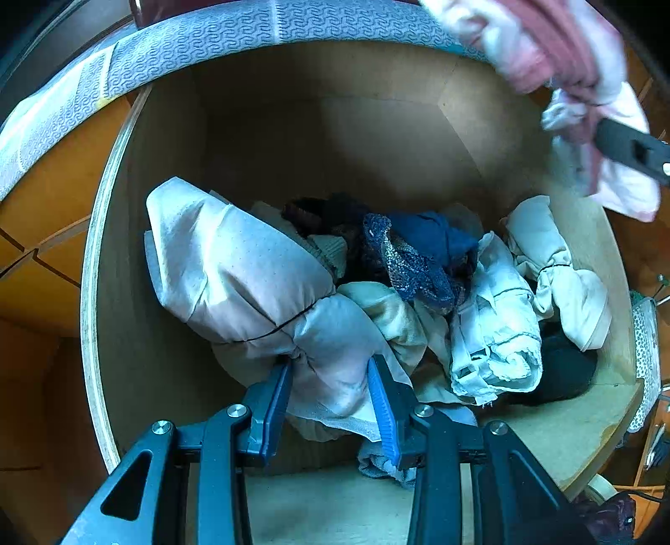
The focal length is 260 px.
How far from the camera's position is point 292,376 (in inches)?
3.97

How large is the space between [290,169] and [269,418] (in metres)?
0.243

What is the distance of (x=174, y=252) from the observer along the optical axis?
83mm

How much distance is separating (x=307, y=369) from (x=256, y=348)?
0.023 metres

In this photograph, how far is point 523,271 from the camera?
179mm

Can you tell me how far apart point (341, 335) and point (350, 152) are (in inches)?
9.21

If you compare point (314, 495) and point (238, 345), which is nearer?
point (238, 345)

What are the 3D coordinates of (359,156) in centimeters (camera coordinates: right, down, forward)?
(3.1, -14.8, 25.7)

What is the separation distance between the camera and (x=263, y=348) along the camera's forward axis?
0.095 meters

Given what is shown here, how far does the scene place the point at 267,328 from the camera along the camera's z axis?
91 mm

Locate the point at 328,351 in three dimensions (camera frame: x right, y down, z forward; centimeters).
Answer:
(-0.1, 2.4, 9.9)

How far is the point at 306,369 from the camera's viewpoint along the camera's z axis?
0.339 feet

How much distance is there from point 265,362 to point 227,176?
22.1cm

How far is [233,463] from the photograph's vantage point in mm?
51

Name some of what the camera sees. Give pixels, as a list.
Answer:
- white lace-edged roll (498, 336)
- drawer (90, 294)

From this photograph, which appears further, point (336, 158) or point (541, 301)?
point (336, 158)

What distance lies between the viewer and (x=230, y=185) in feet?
0.776

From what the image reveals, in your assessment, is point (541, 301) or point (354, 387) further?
point (541, 301)
